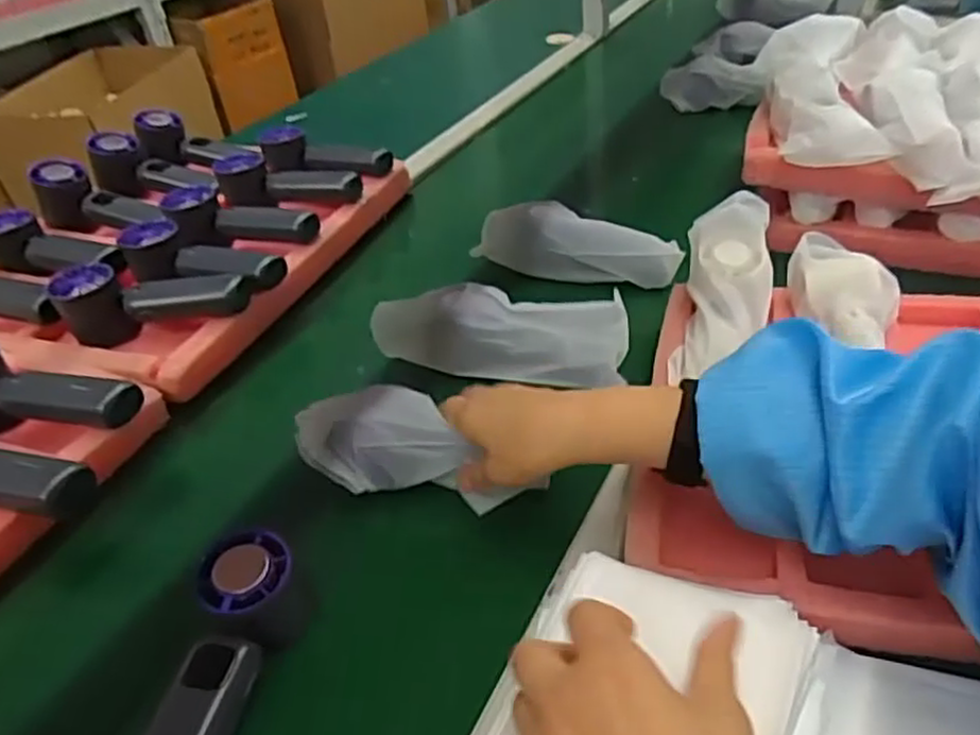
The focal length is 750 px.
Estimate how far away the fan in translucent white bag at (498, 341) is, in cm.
61.9
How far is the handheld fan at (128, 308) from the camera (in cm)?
64.1
